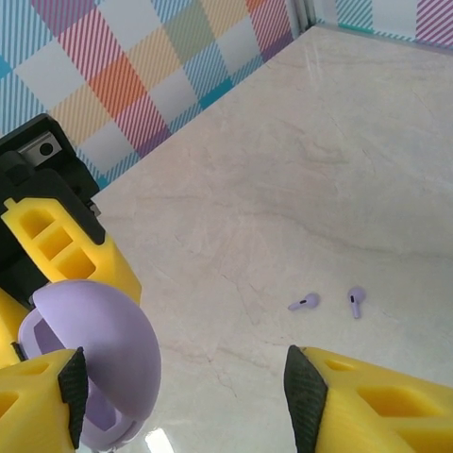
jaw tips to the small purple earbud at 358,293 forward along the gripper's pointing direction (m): 0.27
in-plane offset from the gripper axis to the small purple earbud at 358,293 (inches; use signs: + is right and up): (8, -7)
